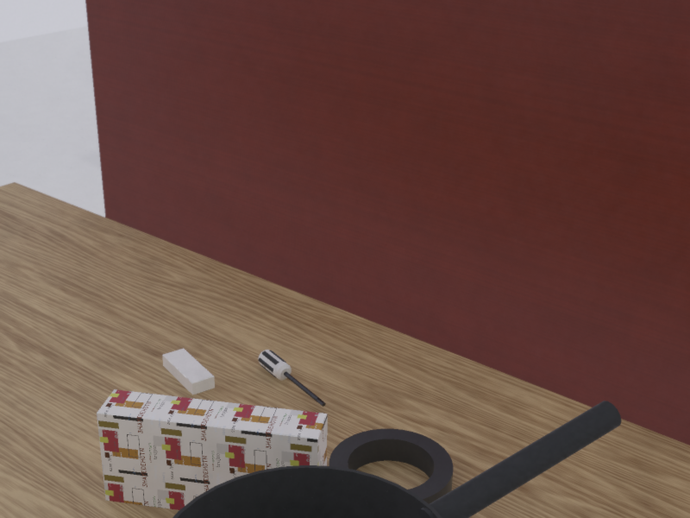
**Question:** How far away from the viewer does the block located at (188, 371) sit in mm?
**Answer:** Approximately 1042 mm

**Question:** Calculate the distance from pixel (547, 337) to the box located at (197, 445). Report lengths in mm.
**Answer:** Approximately 556 mm

**Question:** distance from the screwdriver located at (283, 371) to pixel (205, 500) in mm?
**Answer:** Approximately 352 mm

**Question:** For this image, determine the depth of the box located at (197, 445). Report lengths in mm.
**Answer:** Approximately 830 mm

